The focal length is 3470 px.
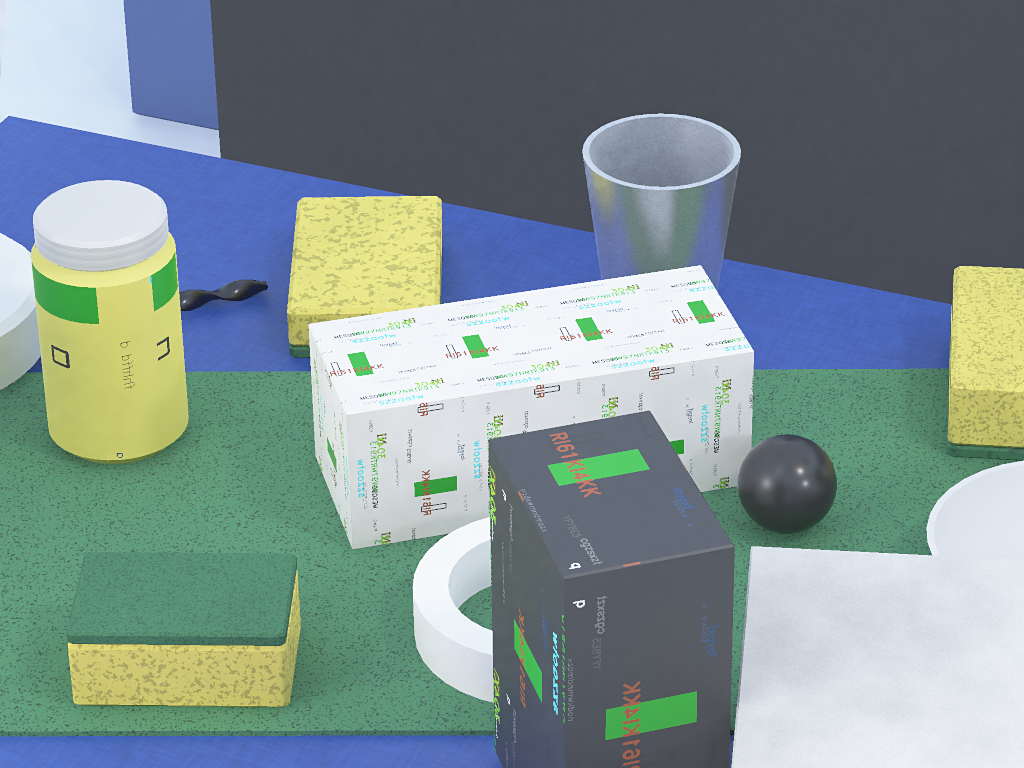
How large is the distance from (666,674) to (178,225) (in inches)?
22.01

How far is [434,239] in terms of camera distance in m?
1.664

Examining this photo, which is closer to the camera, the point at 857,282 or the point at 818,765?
the point at 818,765

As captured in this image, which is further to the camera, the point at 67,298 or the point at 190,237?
the point at 190,237

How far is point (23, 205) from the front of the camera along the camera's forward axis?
5.745 feet

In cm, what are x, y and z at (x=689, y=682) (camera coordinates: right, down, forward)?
(6.4, 10.8, 125.8)

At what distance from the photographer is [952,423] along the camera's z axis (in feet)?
5.030

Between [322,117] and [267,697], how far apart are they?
730mm

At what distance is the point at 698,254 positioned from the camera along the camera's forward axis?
63.32 inches

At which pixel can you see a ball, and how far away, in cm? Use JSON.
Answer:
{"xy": [787, 484], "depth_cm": 146.7}

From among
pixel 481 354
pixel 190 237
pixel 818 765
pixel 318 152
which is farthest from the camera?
pixel 318 152

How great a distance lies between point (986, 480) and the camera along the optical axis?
4.852 feet

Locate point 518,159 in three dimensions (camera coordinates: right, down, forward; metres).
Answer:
(0.004, -0.131, 2.024)

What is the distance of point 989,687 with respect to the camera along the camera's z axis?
1279mm

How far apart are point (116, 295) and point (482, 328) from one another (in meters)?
0.159

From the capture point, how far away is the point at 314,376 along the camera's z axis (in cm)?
151.8

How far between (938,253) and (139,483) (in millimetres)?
585

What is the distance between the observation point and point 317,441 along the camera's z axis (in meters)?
1.538
